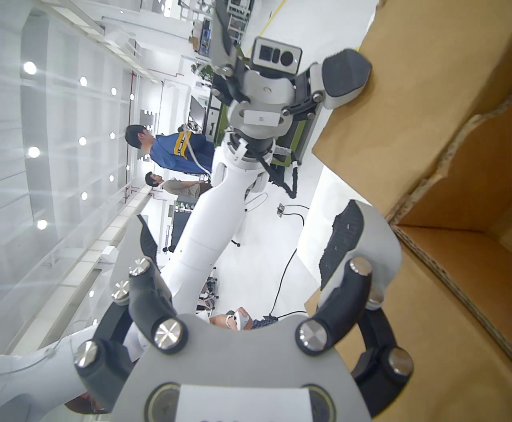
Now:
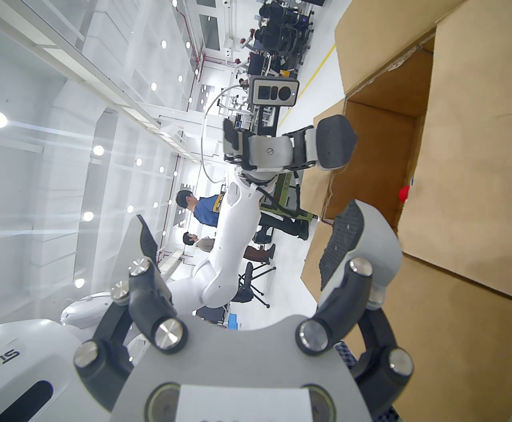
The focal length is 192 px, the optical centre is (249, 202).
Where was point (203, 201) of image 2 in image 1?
[160, 140]
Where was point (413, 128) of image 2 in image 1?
out of view
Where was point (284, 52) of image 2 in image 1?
out of view
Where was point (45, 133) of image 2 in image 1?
out of view
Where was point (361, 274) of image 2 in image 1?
on the gripper
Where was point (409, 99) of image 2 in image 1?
out of view
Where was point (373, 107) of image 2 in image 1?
out of view
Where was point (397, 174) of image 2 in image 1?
out of view
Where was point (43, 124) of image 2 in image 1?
out of view
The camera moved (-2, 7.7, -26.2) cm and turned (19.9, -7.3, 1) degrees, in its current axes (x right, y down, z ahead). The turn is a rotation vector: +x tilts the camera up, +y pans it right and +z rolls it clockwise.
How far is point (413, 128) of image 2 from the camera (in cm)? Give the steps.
In image 1: out of view, so can't triangulate
Depth ≈ 33.8 cm
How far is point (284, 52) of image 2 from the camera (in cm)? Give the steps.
In image 1: out of view, so can't triangulate
Depth ≈ 364.7 cm
